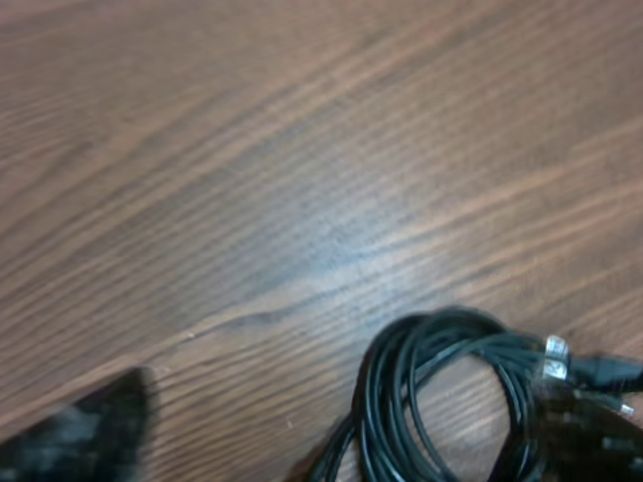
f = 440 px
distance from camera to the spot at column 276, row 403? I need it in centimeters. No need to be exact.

The depth is 21 cm.

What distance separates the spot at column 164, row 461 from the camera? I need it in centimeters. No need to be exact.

It's 21 cm away.

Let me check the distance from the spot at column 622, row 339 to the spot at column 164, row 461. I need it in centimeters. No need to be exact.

About 24 cm apart.

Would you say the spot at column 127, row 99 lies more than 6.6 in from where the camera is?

Yes

